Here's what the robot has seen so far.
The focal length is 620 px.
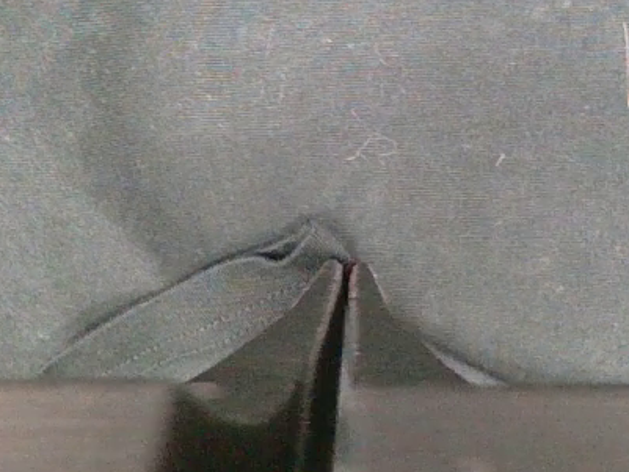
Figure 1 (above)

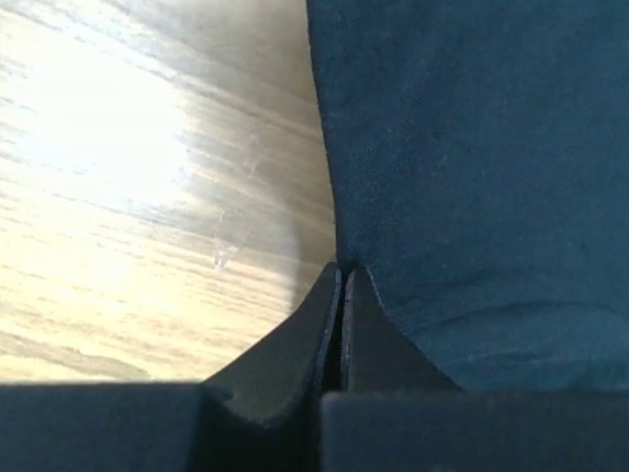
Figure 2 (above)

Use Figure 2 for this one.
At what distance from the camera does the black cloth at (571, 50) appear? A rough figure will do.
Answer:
20 centimeters.
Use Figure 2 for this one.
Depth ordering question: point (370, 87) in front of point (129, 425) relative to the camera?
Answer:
No.
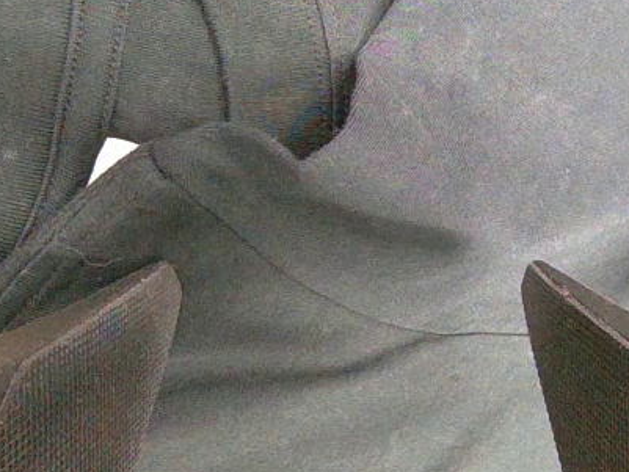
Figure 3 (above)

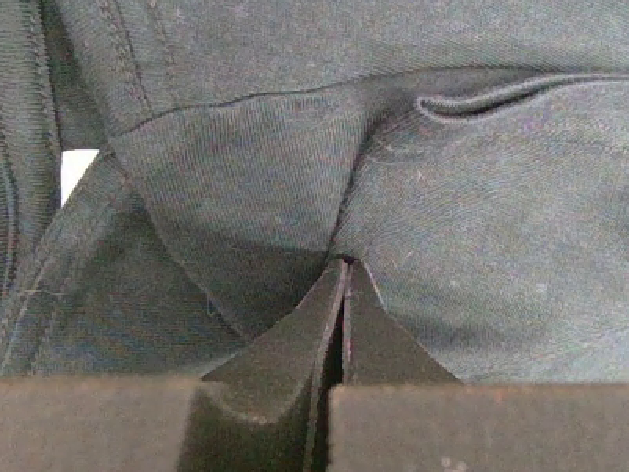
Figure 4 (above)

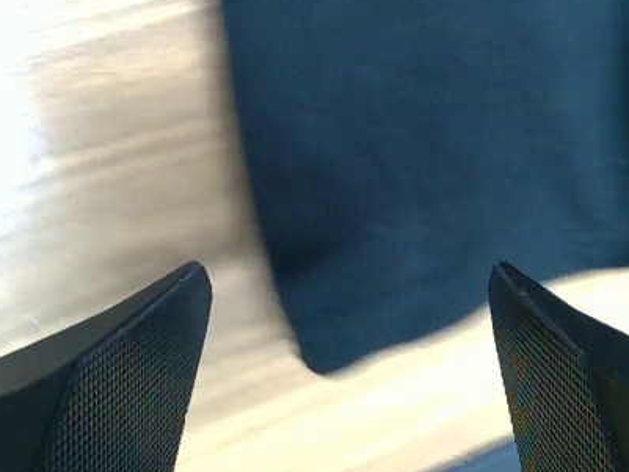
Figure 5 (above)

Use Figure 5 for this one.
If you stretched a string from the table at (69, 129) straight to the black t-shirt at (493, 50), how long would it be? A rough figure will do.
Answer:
11 centimeters.
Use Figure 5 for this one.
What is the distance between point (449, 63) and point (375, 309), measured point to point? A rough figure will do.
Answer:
8 centimeters.
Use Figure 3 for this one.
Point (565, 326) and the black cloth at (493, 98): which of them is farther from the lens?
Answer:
The black cloth at (493, 98).
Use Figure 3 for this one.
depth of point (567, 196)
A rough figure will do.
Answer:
19 centimeters.
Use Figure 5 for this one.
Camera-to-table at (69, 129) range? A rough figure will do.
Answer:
15 centimeters.
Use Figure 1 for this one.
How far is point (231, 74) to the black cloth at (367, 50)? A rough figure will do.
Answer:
3 centimeters.
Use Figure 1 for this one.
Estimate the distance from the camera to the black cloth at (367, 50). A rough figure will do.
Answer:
13 centimeters.
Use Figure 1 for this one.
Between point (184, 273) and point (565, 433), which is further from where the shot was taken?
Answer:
Point (184, 273).
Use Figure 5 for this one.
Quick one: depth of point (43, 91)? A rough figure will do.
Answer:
14 centimeters.
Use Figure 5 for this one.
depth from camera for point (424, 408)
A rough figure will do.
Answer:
23 centimeters.
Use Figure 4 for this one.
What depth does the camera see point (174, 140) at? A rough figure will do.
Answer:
12 centimeters.
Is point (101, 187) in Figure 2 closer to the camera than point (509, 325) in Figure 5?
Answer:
No.
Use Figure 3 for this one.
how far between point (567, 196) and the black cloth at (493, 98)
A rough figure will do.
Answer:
4 centimeters.
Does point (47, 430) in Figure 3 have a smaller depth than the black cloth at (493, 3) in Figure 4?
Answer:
Yes.
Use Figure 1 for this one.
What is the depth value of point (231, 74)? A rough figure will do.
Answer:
14 centimeters.
